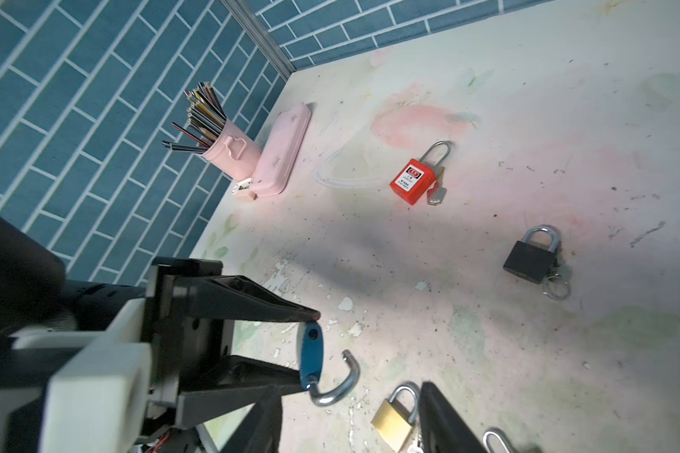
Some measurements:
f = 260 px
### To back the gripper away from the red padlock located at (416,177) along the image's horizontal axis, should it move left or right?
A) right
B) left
B)

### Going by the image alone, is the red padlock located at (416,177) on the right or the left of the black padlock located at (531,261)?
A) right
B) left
B)

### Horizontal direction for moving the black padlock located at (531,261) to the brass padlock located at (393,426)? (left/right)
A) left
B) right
A)

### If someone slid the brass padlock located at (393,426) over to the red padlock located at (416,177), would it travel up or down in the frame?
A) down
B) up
B)

